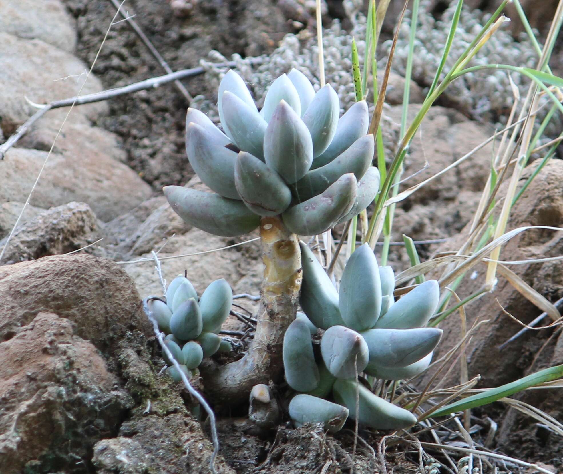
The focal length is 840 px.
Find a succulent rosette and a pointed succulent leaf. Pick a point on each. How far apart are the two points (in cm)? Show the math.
Succulent rosette: pixel (277, 160), depth ≈ 33.8 cm
Pointed succulent leaf: pixel (211, 211), depth ≈ 35.3 cm
Offset in the image plane ≈ 3.4 cm
Depth offset = 35.3 - 33.8 = 1.5 cm
Distance = sqrt(offset in the image plane^2 + depth offset^2) = sqrt(3.4^2 + 1.5^2) = 3.7 cm
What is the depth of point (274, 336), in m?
0.37
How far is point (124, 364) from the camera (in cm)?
35.1
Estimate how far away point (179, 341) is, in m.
0.38
